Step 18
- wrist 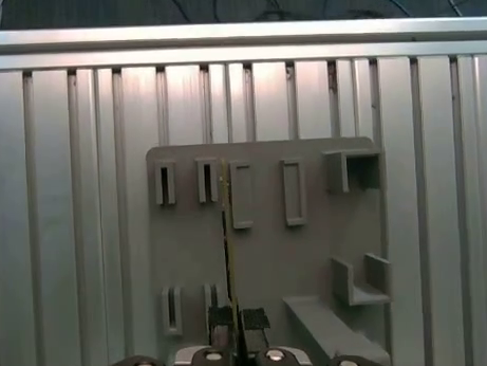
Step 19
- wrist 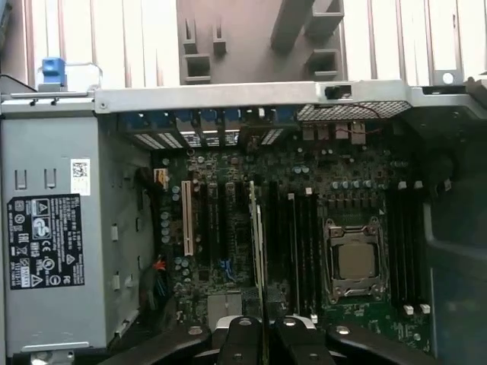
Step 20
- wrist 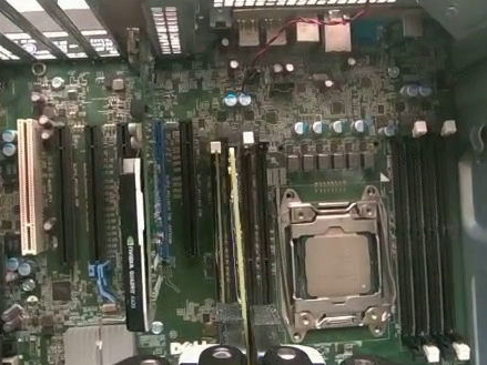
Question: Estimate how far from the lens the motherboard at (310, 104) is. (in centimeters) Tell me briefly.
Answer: The camera depth at the motherboard at (310, 104) is 30.2 cm.

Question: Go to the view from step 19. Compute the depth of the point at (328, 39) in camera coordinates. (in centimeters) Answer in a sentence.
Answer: In camera coordinates, the point at (328, 39) has a depth of 38.6 cm.

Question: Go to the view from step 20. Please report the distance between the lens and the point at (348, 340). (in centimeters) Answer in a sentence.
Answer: The point at (348, 340) lies at roughly 30.8 cm from the camera.

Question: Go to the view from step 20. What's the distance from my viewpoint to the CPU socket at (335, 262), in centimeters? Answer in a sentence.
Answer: The CPU socket at (335, 262) lies at roughly 29.9 cm from the camera.

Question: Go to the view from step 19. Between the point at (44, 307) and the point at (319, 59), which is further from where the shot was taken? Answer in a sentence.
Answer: Looking at the point at (319, 59) and the point at (44, 307), the one further back is the point at (319, 59).

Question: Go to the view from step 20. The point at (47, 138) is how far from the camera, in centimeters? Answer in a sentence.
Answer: The point at (47, 138) has a depth from the camera of 27.3 cm.

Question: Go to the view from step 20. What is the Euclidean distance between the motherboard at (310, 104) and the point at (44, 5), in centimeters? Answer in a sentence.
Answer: The distance separating the motherboard at (310, 104) and the point at (44, 5) is roughly 17.8 cm.

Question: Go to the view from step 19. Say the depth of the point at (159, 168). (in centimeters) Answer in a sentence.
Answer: The point at (159, 168) lies at roughly 33.5 cm from the camera.

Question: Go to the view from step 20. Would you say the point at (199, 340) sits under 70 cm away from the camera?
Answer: yes

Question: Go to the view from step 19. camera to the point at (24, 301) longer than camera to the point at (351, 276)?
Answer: no

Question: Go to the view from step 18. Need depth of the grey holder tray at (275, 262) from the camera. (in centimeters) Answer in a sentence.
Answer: The camera sees the grey holder tray at (275, 262) at a depth of 38.2 cm.

